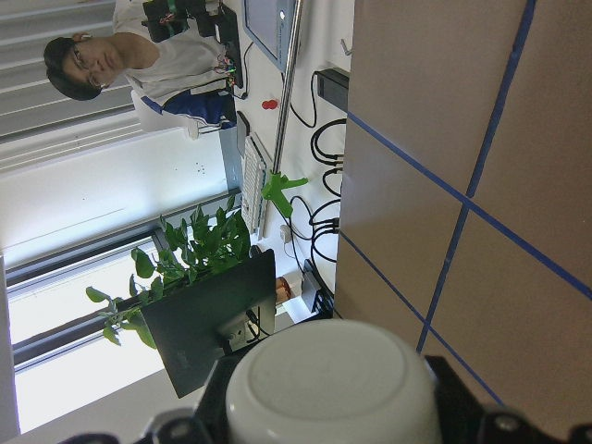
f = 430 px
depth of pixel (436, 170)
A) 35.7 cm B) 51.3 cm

B

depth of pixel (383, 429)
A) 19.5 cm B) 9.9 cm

B

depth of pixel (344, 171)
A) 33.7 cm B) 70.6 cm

B

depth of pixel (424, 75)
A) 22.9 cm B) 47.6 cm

B

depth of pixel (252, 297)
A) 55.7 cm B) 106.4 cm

B

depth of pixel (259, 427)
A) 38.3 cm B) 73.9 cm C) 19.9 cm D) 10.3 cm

D

